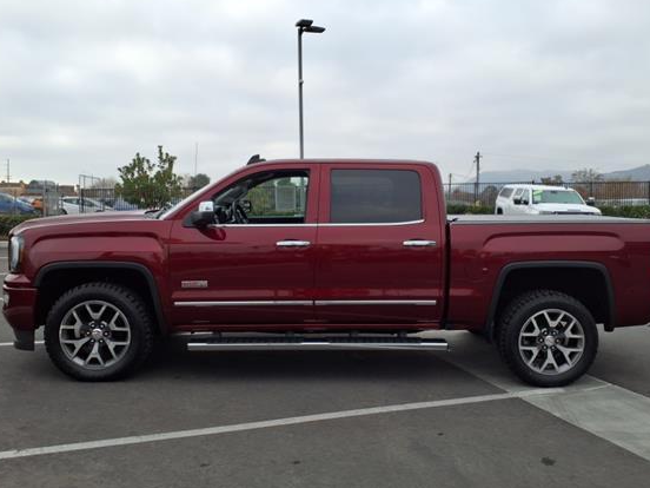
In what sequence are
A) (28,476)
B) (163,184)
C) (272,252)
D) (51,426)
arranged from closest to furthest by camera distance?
1. (28,476)
2. (51,426)
3. (272,252)
4. (163,184)

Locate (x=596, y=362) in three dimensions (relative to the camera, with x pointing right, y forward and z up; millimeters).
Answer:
(2629, 5948, -1146)

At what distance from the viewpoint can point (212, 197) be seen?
17.6ft

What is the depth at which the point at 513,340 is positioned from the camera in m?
5.14

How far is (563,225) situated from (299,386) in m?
2.62

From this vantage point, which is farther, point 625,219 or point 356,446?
point 625,219

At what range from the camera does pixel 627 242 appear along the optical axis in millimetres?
5153

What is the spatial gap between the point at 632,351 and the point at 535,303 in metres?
1.96

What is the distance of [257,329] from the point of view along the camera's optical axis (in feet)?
17.6

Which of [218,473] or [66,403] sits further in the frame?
[66,403]

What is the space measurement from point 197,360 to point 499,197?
1980 centimetres

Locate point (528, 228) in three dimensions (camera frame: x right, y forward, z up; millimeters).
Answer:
(1725, 5204, 135)

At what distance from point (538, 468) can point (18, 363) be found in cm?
476

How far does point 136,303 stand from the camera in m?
5.28

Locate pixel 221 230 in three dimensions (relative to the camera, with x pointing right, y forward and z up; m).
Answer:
(-0.87, 5.26, 0.12)

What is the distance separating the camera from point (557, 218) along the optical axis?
17.8ft

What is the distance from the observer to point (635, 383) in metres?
5.27

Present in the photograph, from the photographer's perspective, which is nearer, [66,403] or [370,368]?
[66,403]

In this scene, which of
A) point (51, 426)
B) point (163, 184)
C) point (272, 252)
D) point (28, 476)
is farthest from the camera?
point (163, 184)

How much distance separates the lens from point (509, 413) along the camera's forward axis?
456 cm

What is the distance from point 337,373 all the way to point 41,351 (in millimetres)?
3096

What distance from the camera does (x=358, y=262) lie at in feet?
17.0

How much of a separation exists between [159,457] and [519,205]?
718 inches
